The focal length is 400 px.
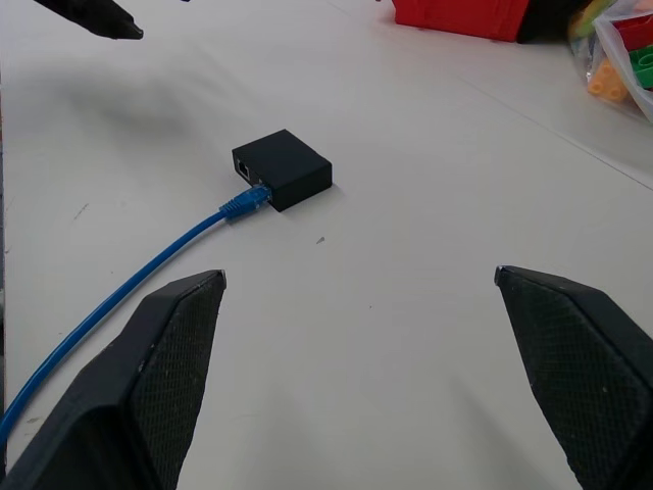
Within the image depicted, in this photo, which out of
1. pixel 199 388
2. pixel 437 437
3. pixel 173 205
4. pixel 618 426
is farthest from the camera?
pixel 173 205

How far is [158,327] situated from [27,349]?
0.538 feet

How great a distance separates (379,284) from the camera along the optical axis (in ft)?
0.710

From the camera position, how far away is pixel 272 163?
0.845ft

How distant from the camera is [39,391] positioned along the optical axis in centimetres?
17.1

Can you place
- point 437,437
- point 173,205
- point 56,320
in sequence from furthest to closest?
point 173,205
point 56,320
point 437,437

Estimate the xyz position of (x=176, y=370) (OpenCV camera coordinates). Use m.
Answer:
(-0.026, 0.022, 0.071)

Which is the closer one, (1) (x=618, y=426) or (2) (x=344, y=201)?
(1) (x=618, y=426)

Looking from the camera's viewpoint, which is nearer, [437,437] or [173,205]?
[437,437]

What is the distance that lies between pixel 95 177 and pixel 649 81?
43.0 centimetres

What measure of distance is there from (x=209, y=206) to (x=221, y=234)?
2.6 centimetres

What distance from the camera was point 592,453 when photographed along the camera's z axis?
0.221ft

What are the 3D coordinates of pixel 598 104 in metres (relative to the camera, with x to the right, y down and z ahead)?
(0.251, -0.127, 0.360)

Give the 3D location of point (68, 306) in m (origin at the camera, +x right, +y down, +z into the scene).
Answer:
(-0.128, 0.031, 0.202)

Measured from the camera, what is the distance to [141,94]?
0.347 metres

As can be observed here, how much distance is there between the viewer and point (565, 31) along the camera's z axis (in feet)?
1.521

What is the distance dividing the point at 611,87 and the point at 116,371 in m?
0.449

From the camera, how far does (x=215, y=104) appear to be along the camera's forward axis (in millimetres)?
341

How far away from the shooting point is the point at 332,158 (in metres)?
0.293

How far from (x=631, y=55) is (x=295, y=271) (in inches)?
13.70

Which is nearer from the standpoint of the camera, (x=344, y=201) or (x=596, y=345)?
(x=596, y=345)

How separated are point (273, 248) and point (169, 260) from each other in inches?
2.29

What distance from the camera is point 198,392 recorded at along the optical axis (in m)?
0.083
